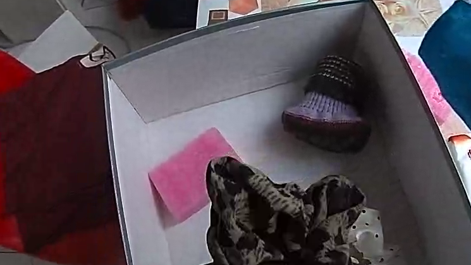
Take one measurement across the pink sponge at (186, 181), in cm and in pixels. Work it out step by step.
True size ≈ 7.1 cm
Edge pixels: (159, 201), (232, 148)
Apparent size = √((232 − 159)² + (201 − 148)²) = 90 px
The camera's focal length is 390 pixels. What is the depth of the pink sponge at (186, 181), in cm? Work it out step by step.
Depth = focal length × true size / apparent size = 390 × 7.1 / 90 = 30.8 cm
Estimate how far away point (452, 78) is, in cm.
10.3
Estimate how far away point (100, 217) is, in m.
0.551
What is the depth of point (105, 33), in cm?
102.6
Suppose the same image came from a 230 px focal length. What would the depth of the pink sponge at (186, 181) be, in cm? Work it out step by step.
Depth = focal length × true size / apparent size = 230 × 7.1 / 90 = 18.1 cm
